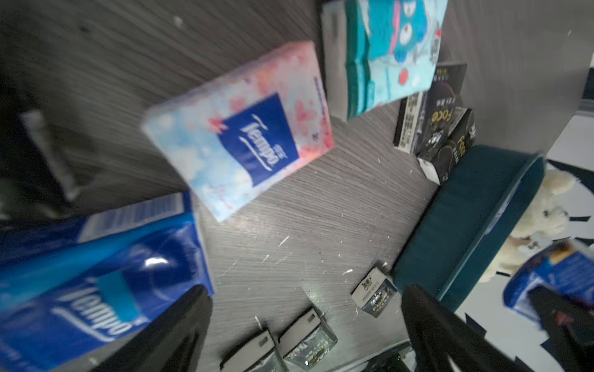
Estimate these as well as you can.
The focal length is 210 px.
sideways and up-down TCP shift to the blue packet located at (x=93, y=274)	left 8 cm, up 2 cm
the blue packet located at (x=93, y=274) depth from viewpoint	8 cm
